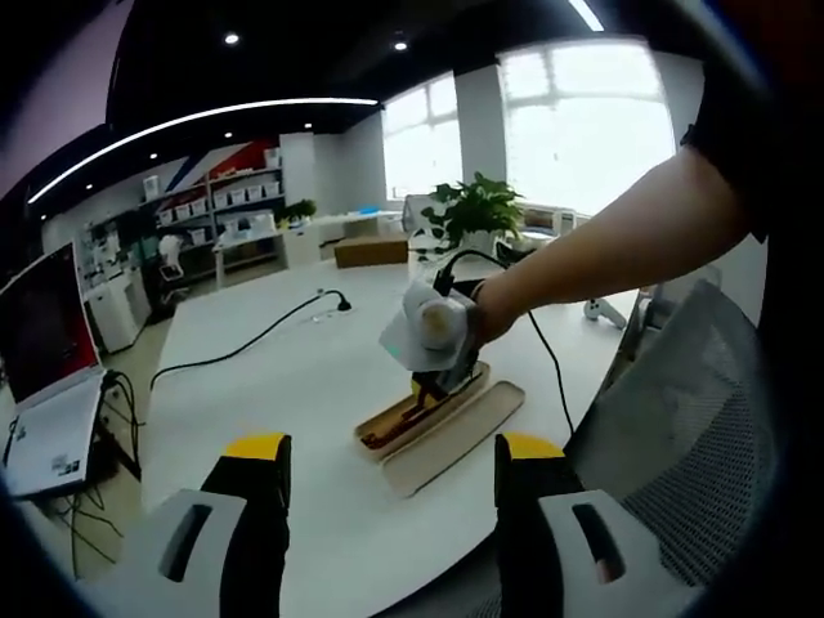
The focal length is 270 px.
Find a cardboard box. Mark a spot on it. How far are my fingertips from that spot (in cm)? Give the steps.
Where the fingertips would meet: at (396, 417), depth ≈ 12.4 cm
Cardboard box: at (367, 250), depth ≈ 108.0 cm
Forward = object depth − fingertip depth = 108.0 − 12.4 = 95.6 cm
Right of the fingertips ≈ -13.5 cm
Down from the fingertips ≈ -30.2 cm
Distance = √(forward² + right² + down²) = √(95.6² + (-13.5)² + (-30.2)²) = 101.2 cm
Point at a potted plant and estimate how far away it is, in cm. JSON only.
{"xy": [482, 211], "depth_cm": 99.9}
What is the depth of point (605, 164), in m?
1.650
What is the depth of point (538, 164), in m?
2.232
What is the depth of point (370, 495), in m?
0.258
